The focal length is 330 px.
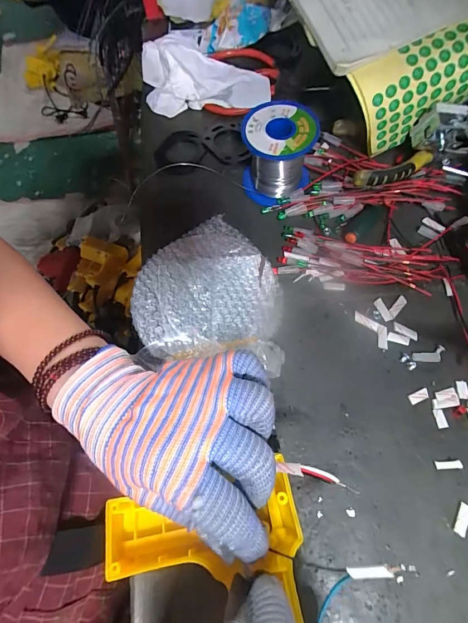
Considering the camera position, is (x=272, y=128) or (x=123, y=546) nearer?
(x=123, y=546)

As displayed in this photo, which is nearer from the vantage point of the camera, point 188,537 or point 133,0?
point 188,537

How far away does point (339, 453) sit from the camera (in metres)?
0.242

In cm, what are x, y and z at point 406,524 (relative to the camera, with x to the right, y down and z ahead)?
(11.7, 14.5, 22.6)

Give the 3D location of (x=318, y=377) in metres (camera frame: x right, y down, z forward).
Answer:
(0.067, 0.052, 0.263)

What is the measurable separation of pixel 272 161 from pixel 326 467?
0.253 m

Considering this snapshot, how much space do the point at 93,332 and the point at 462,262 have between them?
310mm

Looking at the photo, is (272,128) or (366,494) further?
(272,128)

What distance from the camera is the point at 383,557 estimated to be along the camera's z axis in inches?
8.60

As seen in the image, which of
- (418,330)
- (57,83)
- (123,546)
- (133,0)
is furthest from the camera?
(57,83)

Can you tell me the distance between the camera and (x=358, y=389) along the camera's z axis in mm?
259

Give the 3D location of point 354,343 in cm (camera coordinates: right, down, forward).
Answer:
(9.8, 2.6, 27.3)

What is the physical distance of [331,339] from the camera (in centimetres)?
27.4

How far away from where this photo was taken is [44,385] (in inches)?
8.06

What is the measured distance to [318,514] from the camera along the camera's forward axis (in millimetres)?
230

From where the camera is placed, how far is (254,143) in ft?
0.922

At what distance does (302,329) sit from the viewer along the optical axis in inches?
10.84

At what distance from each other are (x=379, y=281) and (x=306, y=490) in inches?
7.09

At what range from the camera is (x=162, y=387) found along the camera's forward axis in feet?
0.605

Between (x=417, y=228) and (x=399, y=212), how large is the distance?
2.2 cm

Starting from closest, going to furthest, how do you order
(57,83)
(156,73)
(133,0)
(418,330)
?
(418,330), (156,73), (133,0), (57,83)

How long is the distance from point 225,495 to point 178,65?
0.427 metres

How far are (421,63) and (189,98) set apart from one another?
23.9cm
